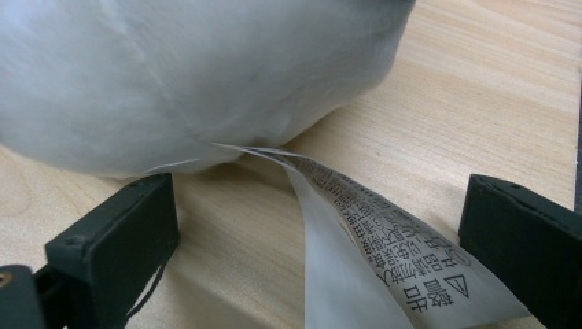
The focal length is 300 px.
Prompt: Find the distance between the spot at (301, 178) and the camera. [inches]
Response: The depth is 3.7 inches.

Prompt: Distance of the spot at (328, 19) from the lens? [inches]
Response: 2.2 inches.

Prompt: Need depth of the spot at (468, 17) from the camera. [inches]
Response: It's 5.9 inches away.

